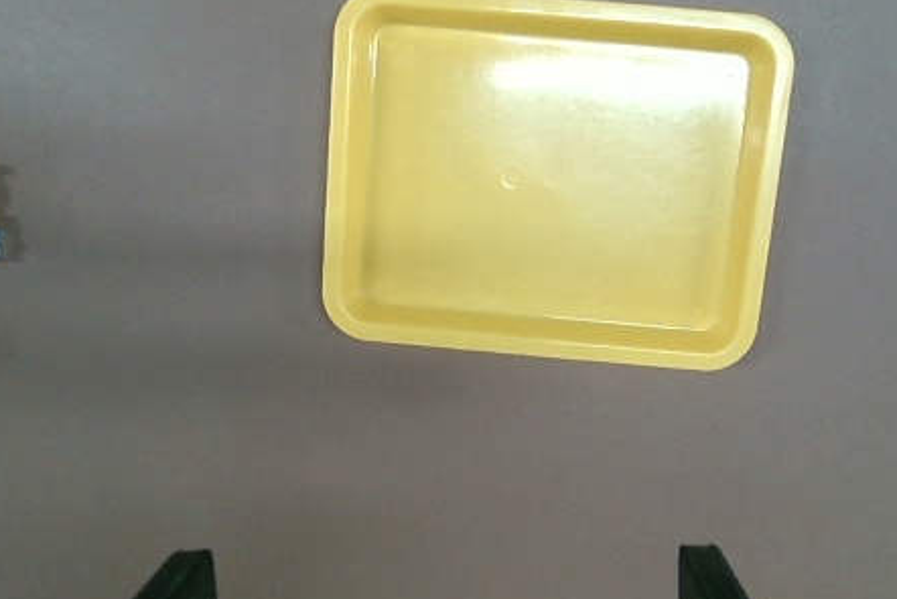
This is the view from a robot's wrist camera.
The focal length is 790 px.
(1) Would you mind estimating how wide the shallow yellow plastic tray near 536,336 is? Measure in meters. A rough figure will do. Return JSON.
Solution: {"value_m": 0.33}
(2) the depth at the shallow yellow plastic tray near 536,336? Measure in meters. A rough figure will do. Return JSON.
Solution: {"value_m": 0.61}
